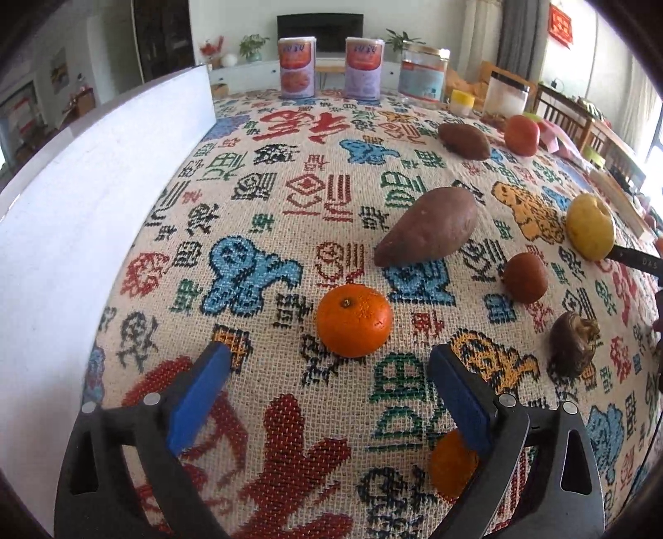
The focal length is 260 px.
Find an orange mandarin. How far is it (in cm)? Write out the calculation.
Pixel: (354, 320)
Edges: (316, 329), (392, 311)
Span in pixels = sqrt((392 - 316)^2 + (329 - 311)^2) = 78 px
Physical span: about 3.3 cm
Depth = focal length * physical span / span in pixels = 260 * 3.3 / 78 = 11.0 cm
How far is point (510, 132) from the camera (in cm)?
26.8
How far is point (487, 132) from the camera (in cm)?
32.9
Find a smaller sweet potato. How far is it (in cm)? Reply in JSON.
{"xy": [464, 141], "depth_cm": 22.9}
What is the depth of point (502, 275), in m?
0.14
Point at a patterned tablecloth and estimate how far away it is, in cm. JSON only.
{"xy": [290, 232], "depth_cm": 16.3}
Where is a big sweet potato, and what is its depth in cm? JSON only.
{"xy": [431, 226], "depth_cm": 12.7}
